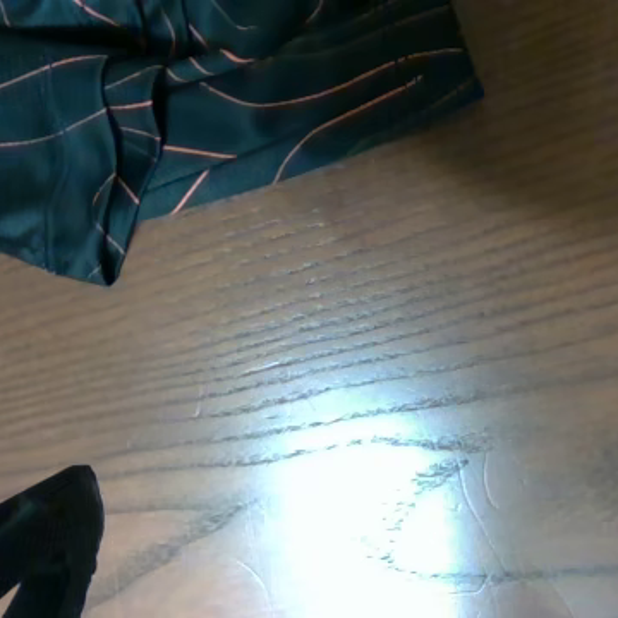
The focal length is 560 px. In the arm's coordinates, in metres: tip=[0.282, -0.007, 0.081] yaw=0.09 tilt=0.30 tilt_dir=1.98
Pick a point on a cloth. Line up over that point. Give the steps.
Cloth: at (40, 121)
Going straight down, the gripper lands at: (397, 370)
Offset right in the picture ≈ -0.121 m
Offset up in the picture ≈ 0.082 m
Picture right, in the arm's axes = (cos(yaw), sin(yaw)) = (cos(0.09), sin(0.09)) = (0.996, 0.090)
Picture up, in the arm's axes = (-sin(yaw), cos(yaw)) = (-0.090, 0.996)
Move = offset right * picture right + offset up * picture up = -0.121 * (0.996, 0.090) + 0.082 * (-0.090, 0.996) = (-0.128, 0.071) m
New position = tip + move = (0.282, -0.007) + (-0.128, 0.071) = (0.154, 0.064) m
Length of the move = sqrt((-0.128)^2 + 0.071^2) = 0.146 m
Lined up before moving (within 0.02 m)? 0.146 >= 0.02, so no
